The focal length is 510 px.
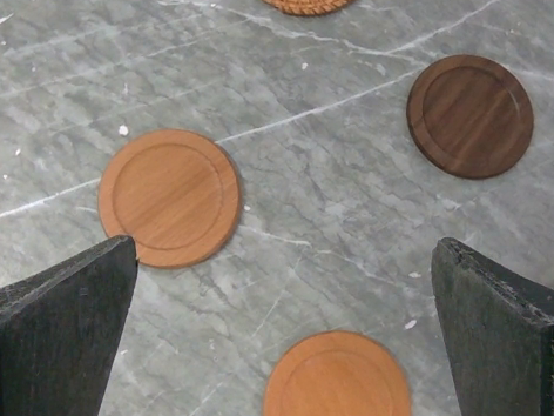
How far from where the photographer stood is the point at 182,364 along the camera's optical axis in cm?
31.8

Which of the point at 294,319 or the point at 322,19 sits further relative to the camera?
the point at 322,19

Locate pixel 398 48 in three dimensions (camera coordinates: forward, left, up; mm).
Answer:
(357, -87, 114)

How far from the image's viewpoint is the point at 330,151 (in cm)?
34.3

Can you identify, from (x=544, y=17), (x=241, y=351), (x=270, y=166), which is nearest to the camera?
(x=241, y=351)

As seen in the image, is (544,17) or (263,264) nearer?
(263,264)

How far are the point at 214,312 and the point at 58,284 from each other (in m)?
0.222

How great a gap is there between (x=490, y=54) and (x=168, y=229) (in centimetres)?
25.8

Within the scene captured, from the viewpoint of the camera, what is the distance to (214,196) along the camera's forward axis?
1.082 ft

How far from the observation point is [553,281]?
0.331m

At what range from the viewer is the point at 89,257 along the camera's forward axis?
0.127 metres

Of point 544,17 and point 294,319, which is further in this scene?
point 544,17

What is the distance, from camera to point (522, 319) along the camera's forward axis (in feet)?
0.281

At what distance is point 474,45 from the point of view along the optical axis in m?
0.359

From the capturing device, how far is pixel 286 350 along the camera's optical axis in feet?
1.050

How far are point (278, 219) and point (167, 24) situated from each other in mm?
159

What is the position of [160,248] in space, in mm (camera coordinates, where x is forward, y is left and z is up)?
(324, 73, -25)

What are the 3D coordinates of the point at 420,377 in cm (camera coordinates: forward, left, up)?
(31.9, -9.1, -10.6)

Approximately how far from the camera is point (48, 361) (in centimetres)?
10.3

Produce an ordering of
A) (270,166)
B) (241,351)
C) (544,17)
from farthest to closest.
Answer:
(544,17) → (270,166) → (241,351)

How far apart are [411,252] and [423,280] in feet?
0.064

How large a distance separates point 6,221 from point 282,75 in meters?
0.202

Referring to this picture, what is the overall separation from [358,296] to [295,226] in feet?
0.199
